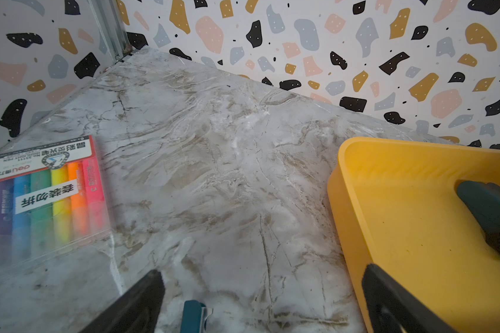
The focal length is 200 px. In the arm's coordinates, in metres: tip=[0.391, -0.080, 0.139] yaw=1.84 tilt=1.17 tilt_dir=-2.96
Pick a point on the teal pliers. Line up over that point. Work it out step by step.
Teal pliers: pixel (494, 208)
Spot straight below the gripper: (234, 310)
Gap right in the picture ≈ 0.358 m
Gap up in the picture ≈ 0.115 m
Picture right, in the arm's axes = (cos(yaw), sin(yaw)) = (cos(1.84), sin(1.84)) = (-0.266, 0.964)
Picture up, in the arm's axes = (-sin(yaw), cos(yaw)) = (-0.964, -0.266)
Move = gap right × picture right + gap up × picture up = 0.358 × (-0.266, 0.964) + 0.115 × (-0.964, -0.266) = (-0.206, 0.315) m
Target = tip + move = (0.391, -0.080) + (-0.206, 0.315) = (0.185, 0.235) m
Length of the move = √((-0.206)² + 0.315²) = 0.376 m
Lined up to begin with (within 0.02 m)? 0.376 ≥ 0.02, so no
